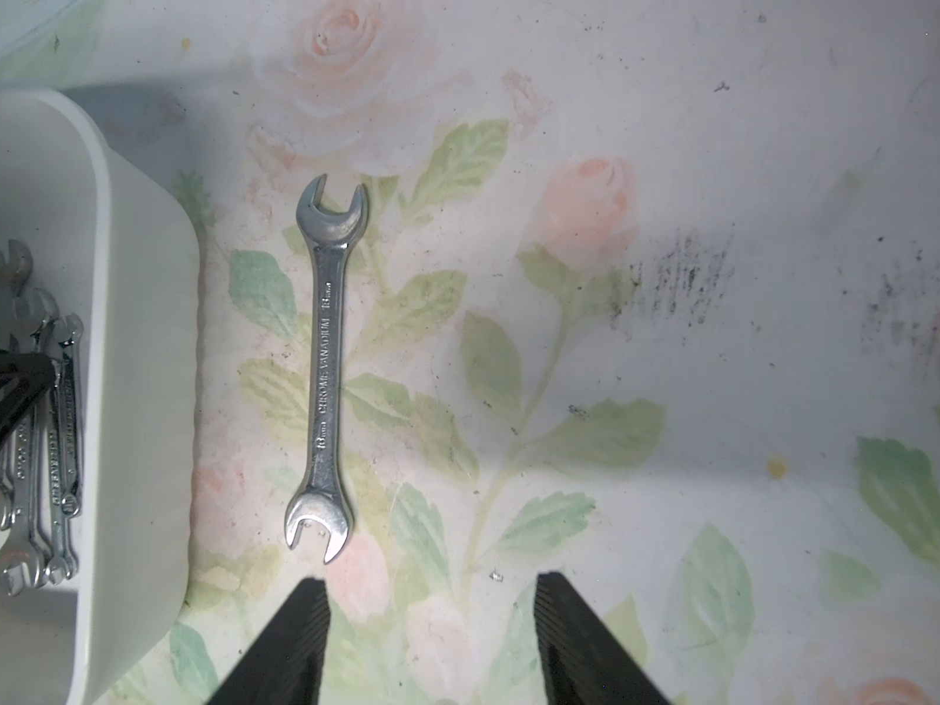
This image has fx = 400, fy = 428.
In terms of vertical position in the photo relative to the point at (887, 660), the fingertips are further up.
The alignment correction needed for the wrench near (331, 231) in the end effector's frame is 4.5 centimetres to the left and 5.4 centimetres up.
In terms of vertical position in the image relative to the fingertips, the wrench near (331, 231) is further up.
